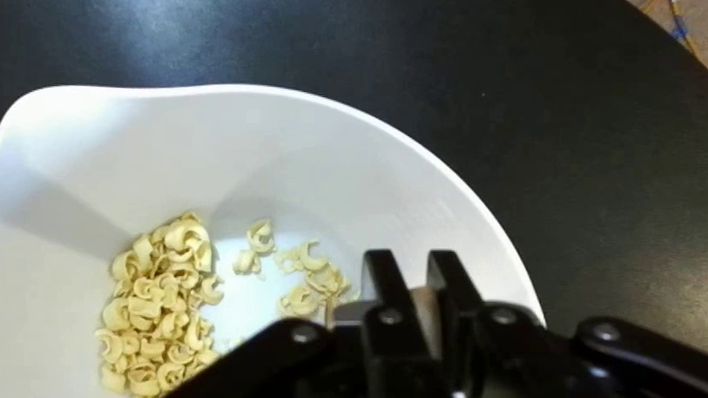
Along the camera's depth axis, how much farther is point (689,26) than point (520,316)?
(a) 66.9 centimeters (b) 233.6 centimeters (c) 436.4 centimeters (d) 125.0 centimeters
d
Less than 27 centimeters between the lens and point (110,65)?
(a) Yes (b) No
b
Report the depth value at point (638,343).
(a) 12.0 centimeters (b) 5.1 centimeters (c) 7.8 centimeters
a
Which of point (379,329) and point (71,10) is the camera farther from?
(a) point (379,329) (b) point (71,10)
b
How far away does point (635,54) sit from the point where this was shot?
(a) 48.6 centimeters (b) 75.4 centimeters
a
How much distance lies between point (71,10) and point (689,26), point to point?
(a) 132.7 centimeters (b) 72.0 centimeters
a
